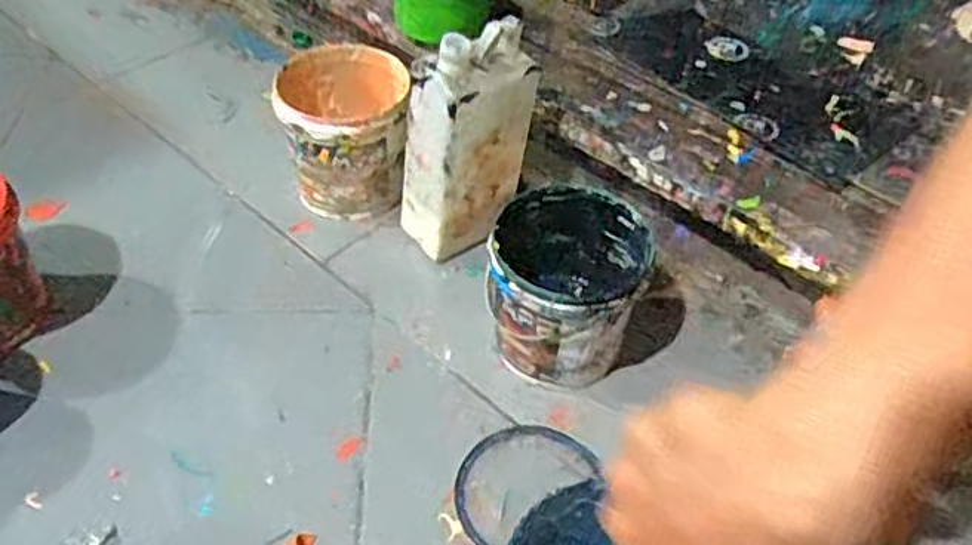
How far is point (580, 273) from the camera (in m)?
0.631
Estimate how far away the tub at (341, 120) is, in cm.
81.6
